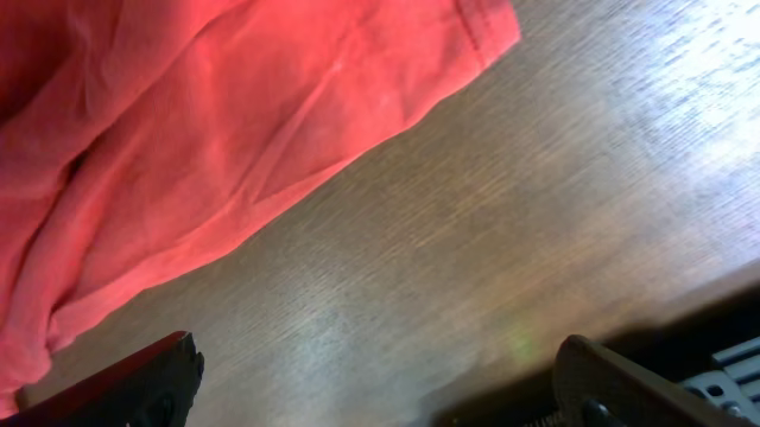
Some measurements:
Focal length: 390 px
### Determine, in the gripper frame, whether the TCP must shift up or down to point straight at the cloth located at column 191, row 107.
up

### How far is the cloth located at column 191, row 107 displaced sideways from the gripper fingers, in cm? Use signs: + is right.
-7.3

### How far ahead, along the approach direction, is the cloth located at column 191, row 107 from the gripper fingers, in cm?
8.3

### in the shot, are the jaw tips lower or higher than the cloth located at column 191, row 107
lower

